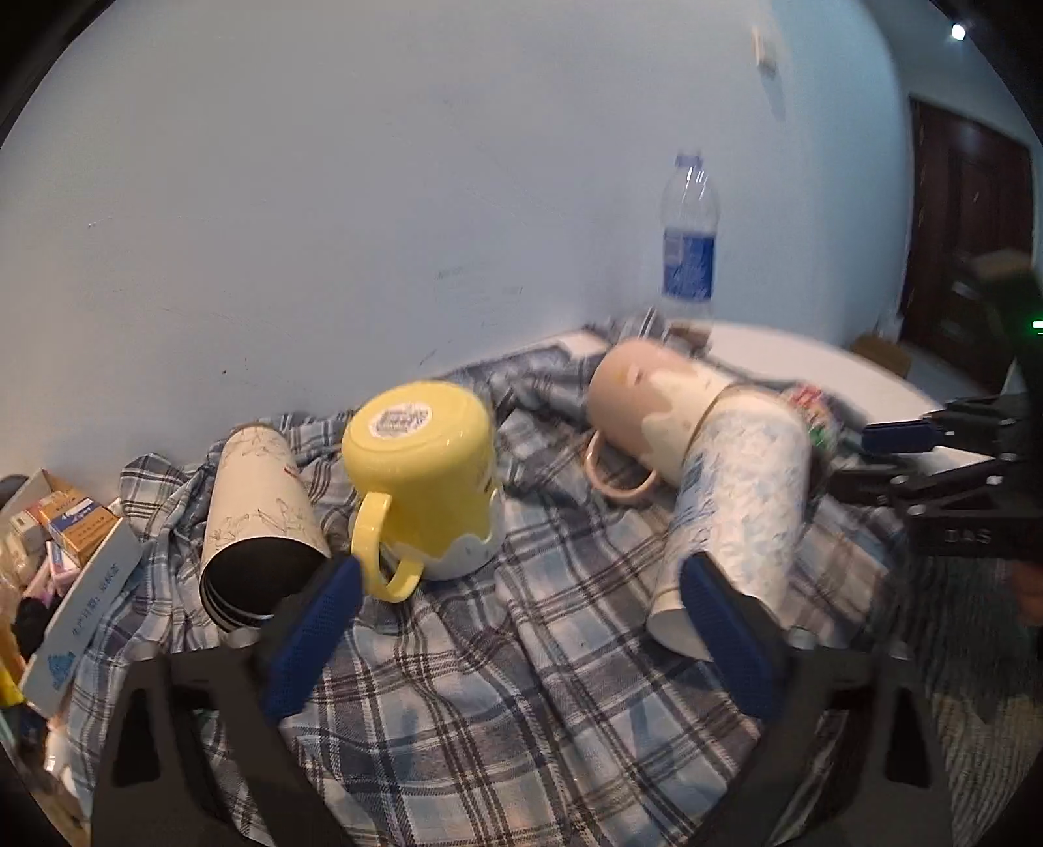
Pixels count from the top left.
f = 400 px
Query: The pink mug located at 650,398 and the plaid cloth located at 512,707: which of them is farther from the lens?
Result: The pink mug.
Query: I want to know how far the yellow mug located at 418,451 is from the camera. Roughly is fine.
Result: 18 centimeters.
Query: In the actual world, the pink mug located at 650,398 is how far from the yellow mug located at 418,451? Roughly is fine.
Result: 15 centimeters.
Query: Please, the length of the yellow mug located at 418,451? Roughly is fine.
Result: 11 centimeters.
